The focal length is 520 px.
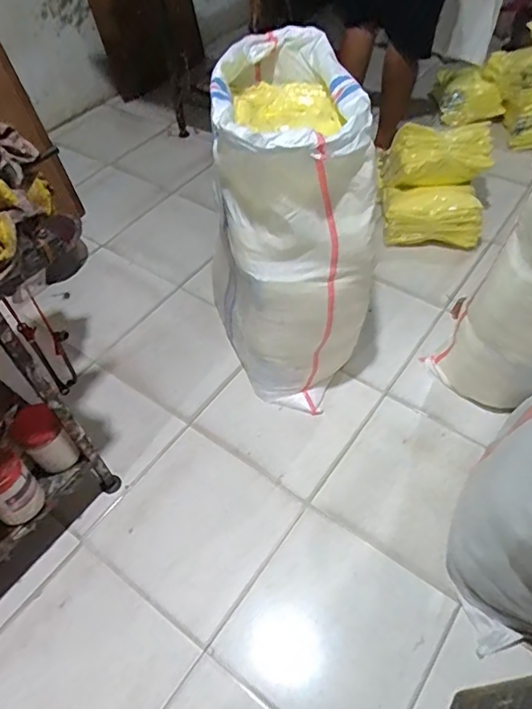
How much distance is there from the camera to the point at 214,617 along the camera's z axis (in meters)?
1.17

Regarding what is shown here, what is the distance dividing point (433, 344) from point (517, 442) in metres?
0.62

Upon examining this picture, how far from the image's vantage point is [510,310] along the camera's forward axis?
1.21 metres

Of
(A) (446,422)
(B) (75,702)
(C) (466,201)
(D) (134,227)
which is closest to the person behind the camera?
(B) (75,702)

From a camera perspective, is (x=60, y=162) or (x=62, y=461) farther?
(x=60, y=162)

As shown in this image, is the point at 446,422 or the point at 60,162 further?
the point at 60,162

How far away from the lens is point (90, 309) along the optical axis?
5.805ft

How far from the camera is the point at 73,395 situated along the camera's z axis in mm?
1608

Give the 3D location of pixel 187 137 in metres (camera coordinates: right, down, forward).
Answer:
(-0.380, -1.055, 2.543)

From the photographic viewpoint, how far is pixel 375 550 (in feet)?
4.06

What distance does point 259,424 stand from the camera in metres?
1.48

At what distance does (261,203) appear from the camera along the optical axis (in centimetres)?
106.4

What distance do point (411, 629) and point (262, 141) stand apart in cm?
104.9

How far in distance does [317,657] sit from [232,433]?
1.929ft

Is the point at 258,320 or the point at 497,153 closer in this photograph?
the point at 258,320

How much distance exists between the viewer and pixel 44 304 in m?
1.89

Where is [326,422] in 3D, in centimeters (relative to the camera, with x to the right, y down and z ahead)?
(17.2, 19.3, 148.5)

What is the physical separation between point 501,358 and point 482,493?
38.8 centimetres

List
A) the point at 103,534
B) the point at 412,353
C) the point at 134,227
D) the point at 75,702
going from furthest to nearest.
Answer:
the point at 134,227
the point at 412,353
the point at 103,534
the point at 75,702

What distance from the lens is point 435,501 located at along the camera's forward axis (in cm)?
130.3

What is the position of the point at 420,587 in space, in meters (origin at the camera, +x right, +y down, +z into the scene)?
(0.352, 0.529, 1.192)

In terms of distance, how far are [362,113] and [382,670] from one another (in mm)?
1144

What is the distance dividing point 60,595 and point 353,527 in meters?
0.71
